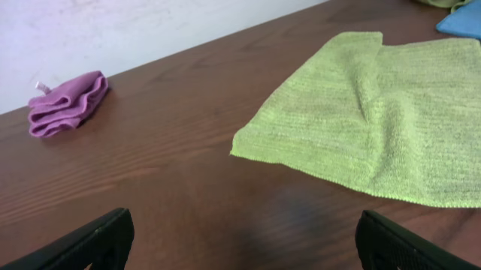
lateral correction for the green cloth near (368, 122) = right
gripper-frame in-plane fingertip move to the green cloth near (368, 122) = right 15.5 cm, down 4.5 cm
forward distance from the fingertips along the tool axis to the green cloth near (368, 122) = 20.5 cm
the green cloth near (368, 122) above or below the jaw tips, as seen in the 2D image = above
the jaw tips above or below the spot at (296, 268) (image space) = above
